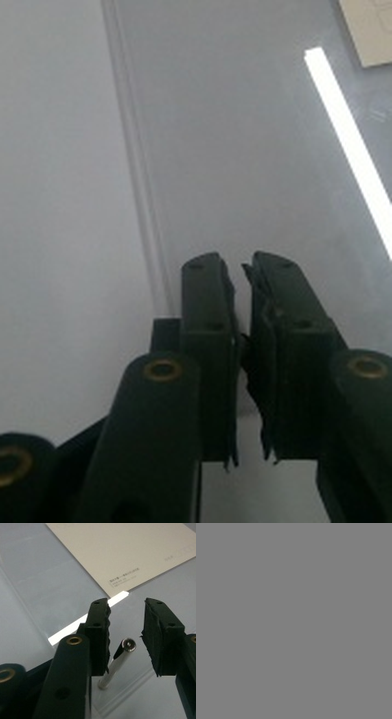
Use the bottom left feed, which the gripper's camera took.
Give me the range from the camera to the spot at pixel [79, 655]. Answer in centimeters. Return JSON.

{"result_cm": 6.9}

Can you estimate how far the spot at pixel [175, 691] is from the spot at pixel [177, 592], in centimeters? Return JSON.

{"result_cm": 10.7}

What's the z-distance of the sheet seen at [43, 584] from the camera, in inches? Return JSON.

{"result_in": 6.9}

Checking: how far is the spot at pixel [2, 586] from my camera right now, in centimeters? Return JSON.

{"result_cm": 16.6}

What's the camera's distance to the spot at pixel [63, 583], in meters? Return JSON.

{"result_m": 0.179}

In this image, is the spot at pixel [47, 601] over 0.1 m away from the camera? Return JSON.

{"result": true}

